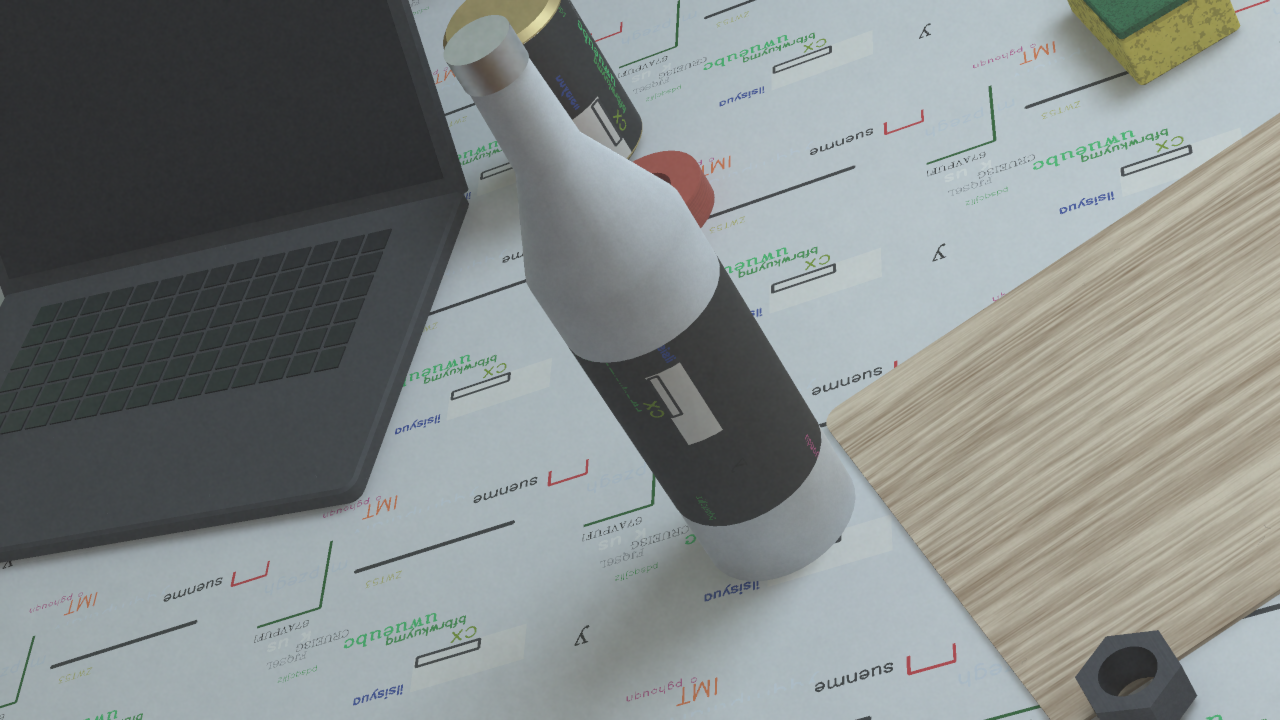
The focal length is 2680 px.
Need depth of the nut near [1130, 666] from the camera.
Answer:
In camera coordinates, the nut near [1130, 666] has a depth of 1.09 m.
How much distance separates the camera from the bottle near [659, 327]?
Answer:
In this image, the depth of the bottle near [659, 327] is roughly 1.13 m.
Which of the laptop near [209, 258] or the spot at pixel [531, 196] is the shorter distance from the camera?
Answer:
Checking the laptop near [209, 258] against the spot at pixel [531, 196], the one with less depth is the spot at pixel [531, 196].
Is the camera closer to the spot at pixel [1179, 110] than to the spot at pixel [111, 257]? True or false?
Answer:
True.
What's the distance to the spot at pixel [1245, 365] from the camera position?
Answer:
In this image, the depth of the spot at pixel [1245, 365] is roughly 1.19 m.
